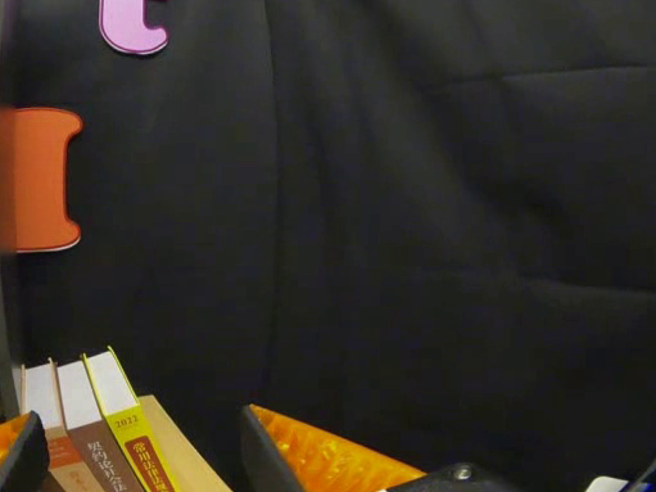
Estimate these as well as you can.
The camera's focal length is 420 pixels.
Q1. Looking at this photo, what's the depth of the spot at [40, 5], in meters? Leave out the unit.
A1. 0.508

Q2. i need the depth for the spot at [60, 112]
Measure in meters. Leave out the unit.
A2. 0.541

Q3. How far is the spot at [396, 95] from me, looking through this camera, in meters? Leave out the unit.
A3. 0.787

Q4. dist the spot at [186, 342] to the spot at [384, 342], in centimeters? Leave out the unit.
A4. 41.8

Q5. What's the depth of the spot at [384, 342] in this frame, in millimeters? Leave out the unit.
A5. 821

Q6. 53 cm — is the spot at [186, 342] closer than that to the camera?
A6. No.

